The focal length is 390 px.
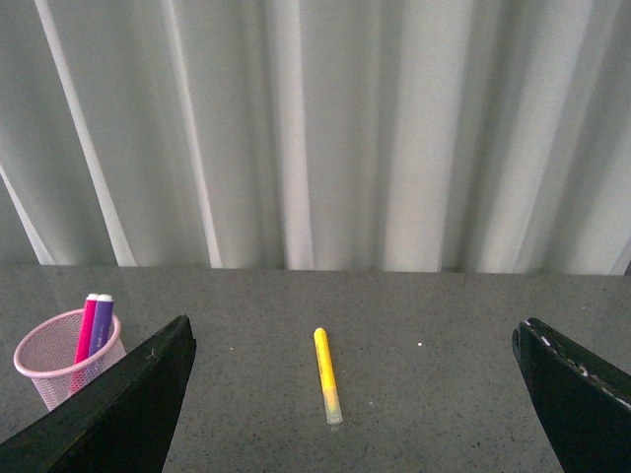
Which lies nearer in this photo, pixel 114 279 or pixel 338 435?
pixel 338 435

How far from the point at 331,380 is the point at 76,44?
516 mm

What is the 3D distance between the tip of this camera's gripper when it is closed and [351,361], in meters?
0.39

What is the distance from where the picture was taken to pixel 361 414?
16.09 inches

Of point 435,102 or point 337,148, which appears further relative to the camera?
point 337,148

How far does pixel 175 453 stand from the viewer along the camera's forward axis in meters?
0.38

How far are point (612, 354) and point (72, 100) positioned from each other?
0.76 metres

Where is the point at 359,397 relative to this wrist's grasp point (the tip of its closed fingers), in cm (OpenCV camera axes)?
(3.9, 14.8, 32.7)

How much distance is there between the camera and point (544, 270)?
68.4 cm

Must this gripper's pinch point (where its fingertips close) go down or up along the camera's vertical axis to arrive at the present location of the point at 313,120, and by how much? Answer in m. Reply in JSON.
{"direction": "up", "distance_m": 0.183}

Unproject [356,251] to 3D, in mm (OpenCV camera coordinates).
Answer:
(68, 18, 673)

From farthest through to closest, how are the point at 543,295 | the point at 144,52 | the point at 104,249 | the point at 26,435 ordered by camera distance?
the point at 104,249 → the point at 543,295 → the point at 144,52 → the point at 26,435

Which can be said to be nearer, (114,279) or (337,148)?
(337,148)

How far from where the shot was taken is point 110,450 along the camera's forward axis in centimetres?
6.8

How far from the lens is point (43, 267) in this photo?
0.67 meters

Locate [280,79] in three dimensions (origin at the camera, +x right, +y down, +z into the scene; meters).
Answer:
(-0.047, -0.213, 0.513)

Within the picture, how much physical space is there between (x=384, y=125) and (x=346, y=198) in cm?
12.2

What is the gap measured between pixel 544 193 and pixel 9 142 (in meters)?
0.78

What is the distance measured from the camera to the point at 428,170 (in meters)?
0.55

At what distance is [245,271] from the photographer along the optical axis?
65.5 cm

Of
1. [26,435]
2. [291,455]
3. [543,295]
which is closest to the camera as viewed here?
[26,435]

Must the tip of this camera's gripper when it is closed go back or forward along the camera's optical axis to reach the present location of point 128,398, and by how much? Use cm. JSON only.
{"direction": "back", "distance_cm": 2.9}

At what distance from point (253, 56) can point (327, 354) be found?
403mm

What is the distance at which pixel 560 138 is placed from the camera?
52.7 cm

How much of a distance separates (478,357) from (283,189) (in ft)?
1.15

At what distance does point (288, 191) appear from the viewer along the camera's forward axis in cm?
58.9

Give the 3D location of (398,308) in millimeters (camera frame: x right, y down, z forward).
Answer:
(117, 97, 560)
